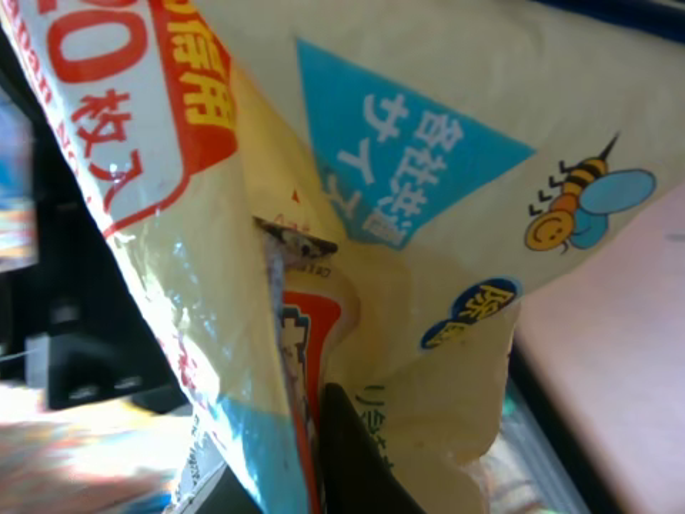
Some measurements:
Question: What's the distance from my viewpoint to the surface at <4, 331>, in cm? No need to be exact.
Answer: 23 centimetres

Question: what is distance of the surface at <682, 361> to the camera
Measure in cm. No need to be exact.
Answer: 19 centimetres

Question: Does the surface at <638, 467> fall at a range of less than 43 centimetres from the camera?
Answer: yes

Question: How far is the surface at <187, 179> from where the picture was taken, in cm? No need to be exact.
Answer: 7 centimetres

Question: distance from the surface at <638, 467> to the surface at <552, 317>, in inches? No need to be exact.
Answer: 3 inches

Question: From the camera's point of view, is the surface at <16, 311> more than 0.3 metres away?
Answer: no

